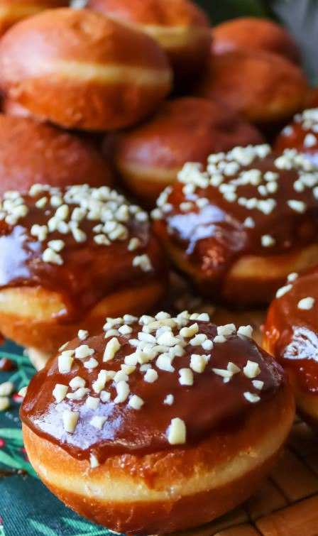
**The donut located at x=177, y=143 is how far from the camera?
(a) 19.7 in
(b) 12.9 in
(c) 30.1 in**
(a)

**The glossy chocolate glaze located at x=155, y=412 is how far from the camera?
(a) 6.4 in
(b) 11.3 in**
(b)

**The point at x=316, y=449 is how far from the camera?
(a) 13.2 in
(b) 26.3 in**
(a)

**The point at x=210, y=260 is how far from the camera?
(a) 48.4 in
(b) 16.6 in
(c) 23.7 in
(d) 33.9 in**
(b)

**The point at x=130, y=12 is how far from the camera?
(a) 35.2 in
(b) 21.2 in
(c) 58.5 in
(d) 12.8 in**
(b)

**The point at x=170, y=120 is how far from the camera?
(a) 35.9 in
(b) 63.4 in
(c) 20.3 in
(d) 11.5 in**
(c)

